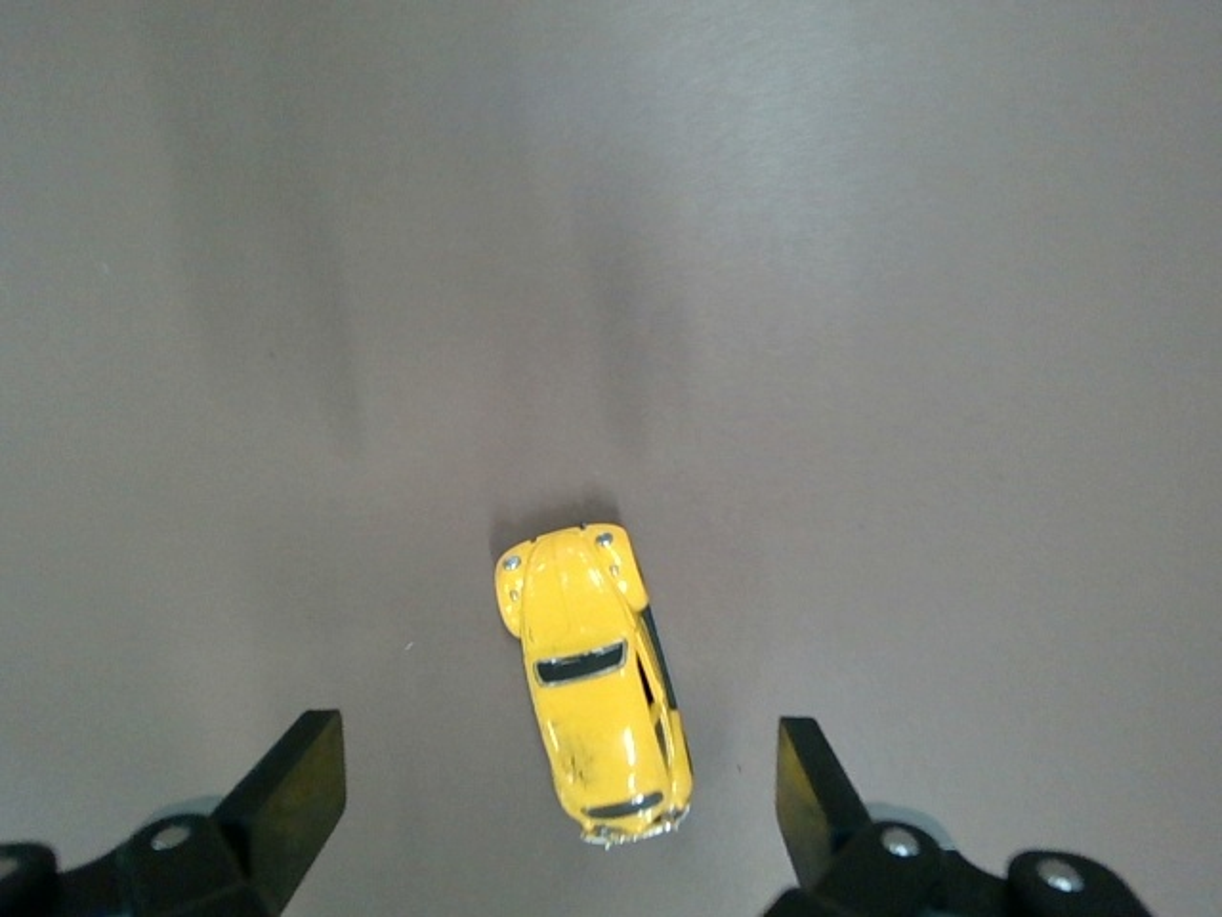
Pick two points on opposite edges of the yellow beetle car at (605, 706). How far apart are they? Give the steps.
True size ≈ 10.4 cm
Edges: (552, 532), (646, 837)
Size in pixels = √((646 - 552)² + (837 - 532)²) = 319 px
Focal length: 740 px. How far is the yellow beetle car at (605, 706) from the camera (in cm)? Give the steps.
Distance from the camera = focal length × true size / size in pixels = 740 × 10.4 / 319 = 24.1 cm
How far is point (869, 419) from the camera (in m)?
0.247
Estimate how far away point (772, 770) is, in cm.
26.0
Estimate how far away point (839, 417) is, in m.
0.247
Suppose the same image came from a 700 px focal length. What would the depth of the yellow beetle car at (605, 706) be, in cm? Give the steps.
Distance from the camera = focal length × true size / size in pixels = 700 × 10.4 / 319 = 22.8 cm
